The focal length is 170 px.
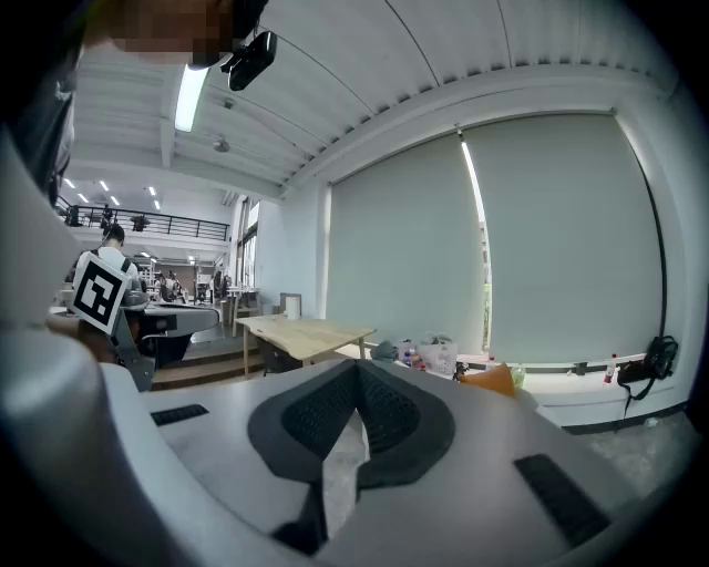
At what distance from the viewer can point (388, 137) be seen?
1.435m

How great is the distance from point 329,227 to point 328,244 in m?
0.226

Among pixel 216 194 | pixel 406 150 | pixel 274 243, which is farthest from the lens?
pixel 216 194

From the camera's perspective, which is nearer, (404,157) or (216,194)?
(404,157)

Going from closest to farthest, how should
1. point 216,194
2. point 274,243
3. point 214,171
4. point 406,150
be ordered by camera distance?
point 406,150, point 214,171, point 274,243, point 216,194

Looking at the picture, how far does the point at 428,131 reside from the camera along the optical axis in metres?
1.234

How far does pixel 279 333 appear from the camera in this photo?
117.7 centimetres

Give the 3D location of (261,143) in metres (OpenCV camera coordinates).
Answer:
(-1.195, -1.675, 1.601)

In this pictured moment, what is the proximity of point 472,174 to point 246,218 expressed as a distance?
6.882 m

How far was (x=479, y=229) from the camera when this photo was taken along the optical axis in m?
1.113

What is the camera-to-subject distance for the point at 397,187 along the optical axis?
61.25 inches

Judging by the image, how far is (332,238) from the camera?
2.119 m

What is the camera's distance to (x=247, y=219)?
5.333 meters

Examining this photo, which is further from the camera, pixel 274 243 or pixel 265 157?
pixel 274 243

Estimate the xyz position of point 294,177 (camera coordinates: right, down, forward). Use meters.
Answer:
(-0.988, -1.551, 2.307)

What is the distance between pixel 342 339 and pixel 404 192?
1.433 m

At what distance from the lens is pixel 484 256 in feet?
3.636

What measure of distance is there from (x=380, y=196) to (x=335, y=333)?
4.678 feet

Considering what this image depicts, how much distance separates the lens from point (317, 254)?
79.37 inches

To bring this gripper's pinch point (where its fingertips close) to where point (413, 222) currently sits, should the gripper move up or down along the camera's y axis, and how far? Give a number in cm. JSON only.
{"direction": "up", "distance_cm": 55.8}

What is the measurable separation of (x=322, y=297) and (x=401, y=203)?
1395mm

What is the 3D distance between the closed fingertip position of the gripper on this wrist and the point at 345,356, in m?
1.670

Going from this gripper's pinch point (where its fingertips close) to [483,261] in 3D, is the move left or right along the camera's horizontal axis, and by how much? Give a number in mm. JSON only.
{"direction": "right", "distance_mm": 966}

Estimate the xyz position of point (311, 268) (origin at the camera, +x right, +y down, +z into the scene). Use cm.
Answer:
(-56.7, -10.7, 204.2)

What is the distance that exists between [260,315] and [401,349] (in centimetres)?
237.8

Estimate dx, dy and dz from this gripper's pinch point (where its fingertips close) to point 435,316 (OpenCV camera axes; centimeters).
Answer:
(66.9, 27.7, 121.8)
